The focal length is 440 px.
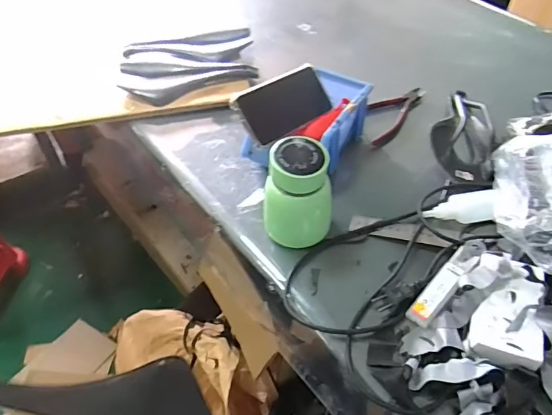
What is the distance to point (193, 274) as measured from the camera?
1354mm

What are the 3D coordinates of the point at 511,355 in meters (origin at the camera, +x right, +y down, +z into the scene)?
(0.232, 0.146, 0.417)

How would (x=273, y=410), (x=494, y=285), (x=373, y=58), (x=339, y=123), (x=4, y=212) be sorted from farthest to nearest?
(x=4, y=212), (x=373, y=58), (x=273, y=410), (x=339, y=123), (x=494, y=285)

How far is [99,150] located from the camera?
1732mm

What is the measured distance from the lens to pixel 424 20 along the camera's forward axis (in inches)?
41.67

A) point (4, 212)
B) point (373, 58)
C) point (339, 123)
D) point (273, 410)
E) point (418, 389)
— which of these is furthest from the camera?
point (4, 212)

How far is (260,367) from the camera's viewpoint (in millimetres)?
880

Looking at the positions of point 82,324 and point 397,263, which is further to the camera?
point 82,324

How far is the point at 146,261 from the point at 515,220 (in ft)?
4.145

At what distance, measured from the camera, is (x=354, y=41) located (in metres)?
1.181

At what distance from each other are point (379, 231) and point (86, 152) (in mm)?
1548

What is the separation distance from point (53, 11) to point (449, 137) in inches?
45.29

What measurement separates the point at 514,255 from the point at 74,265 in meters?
1.457

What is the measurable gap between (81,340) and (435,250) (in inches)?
46.92

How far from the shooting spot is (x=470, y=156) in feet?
2.133

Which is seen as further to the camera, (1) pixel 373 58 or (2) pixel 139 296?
(2) pixel 139 296

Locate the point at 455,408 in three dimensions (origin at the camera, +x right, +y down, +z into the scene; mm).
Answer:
(174, 194, 408)

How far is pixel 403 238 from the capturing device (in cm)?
54.1

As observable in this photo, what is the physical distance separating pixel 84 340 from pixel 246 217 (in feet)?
3.338

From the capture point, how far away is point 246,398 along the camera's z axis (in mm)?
977

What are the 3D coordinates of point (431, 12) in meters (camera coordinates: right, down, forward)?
(0.358, -0.445, 1.043)

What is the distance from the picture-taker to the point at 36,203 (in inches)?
68.93

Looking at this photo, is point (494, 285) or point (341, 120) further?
point (341, 120)
